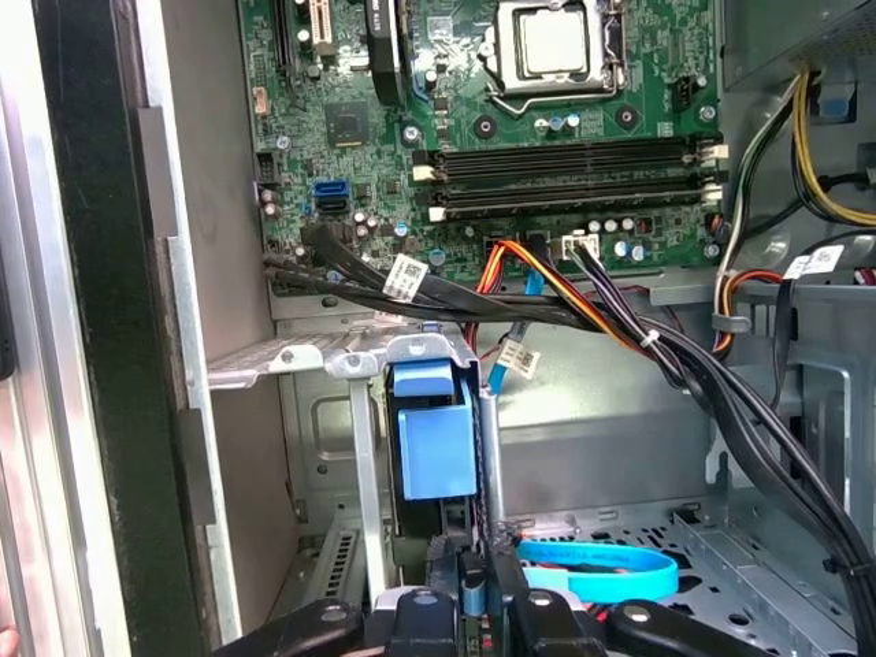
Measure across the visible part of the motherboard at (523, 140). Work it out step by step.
Real size ≈ 23.9 cm
Endpoints: (253, 140), (720, 140)
Size in pixels = 720 - 253 = 467 px
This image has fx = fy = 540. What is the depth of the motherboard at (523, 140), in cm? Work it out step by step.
Distance from the camera = focal length * real size / size in pixels = 540 * 23.9 / 467 = 27.6 cm
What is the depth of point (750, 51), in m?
0.270
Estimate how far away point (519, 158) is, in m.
0.279
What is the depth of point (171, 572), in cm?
13.8
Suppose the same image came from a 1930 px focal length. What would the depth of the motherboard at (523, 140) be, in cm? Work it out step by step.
Distance from the camera = focal length * real size / size in pixels = 1930 * 23.9 / 467 = 98.8 cm
